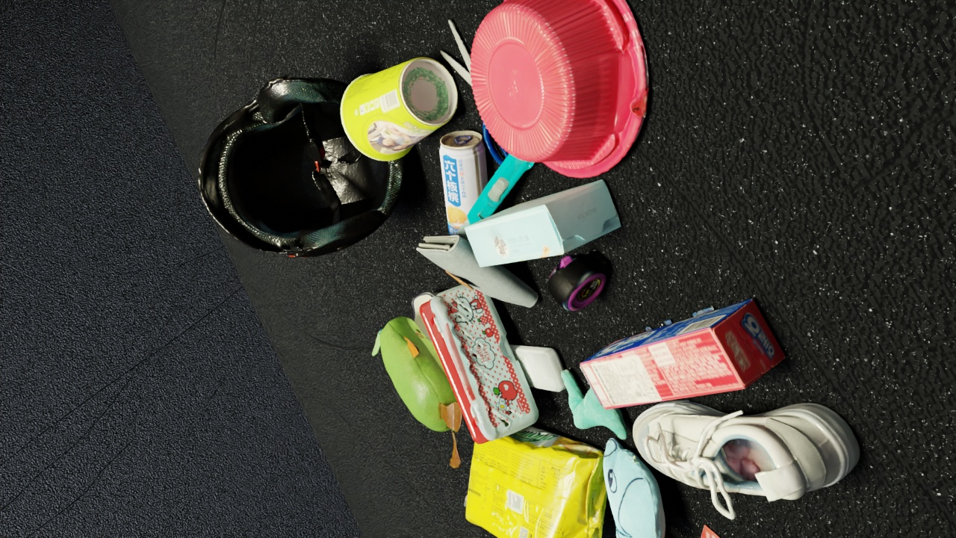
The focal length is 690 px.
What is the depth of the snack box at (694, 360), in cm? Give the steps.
Edge pixels: (596, 394), (771, 331)
True span parallel to the image plane ≈ 16.9 cm
Span in the image = sqrt((771 - 596)^2 + (394 - 331)^2) = 186 px
Distance from the camera = focal length * true span / span in the image = 690 * 16.9 / 186 = 62.7 cm
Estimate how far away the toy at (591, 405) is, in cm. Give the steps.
Edge pixels: (563, 383), (627, 434)
True span parallel to the image plane ≈ 9.5 cm
Span in the image = sqrt((627 - 563)^2 + (434 - 383)^2) = 82 px
Distance from the camera = focal length * true span / span in the image = 690 * 9.5 / 82 = 79.9 cm
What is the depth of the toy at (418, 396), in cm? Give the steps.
Edge pixels: (375, 337), (460, 464)
True span parallel to the image plane ≈ 22.6 cm
Span in the image = sqrt((460 - 375)^2 + (464 - 337)^2) = 153 px
Distance from the camera = focal length * true span / span in the image = 690 * 22.6 / 153 = 101.9 cm
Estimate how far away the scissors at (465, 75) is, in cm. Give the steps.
Edge pixels: (450, 19), (499, 164)
True span parallel to the image plane ≈ 16.7 cm
Span in the image = sqrt((499 - 450)^2 + (164 - 19)^2) = 153 px
Distance from the camera = focal length * true span / span in the image = 690 * 16.7 / 153 = 75.3 cm
